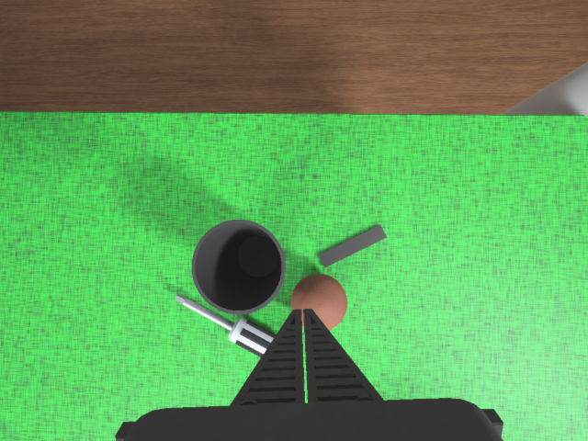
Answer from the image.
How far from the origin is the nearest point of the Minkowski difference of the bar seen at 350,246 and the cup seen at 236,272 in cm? 4 centimetres
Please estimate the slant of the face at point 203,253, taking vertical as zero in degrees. 6 degrees
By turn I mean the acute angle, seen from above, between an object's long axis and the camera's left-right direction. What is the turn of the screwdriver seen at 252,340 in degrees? 28 degrees
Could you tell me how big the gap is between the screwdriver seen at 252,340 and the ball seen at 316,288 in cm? 3 centimetres
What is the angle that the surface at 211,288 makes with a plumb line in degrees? 6 degrees
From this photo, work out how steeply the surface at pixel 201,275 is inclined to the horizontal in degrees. 84 degrees
